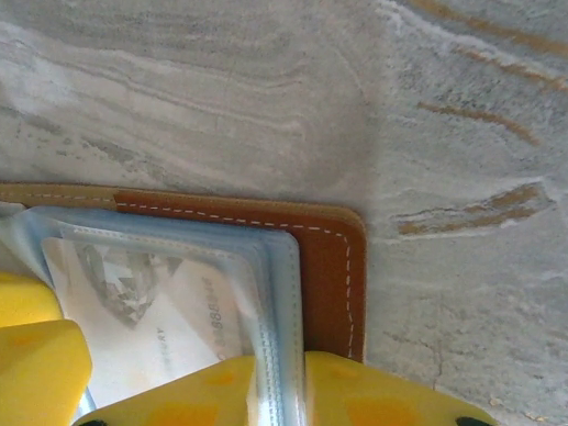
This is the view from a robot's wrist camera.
the pale card seen at (155, 321) approach depth from the fingertips: 1.0 centimeters
the pale card seen at (155, 321) horizontal offset from tool tip: 2.9 centimeters to the left
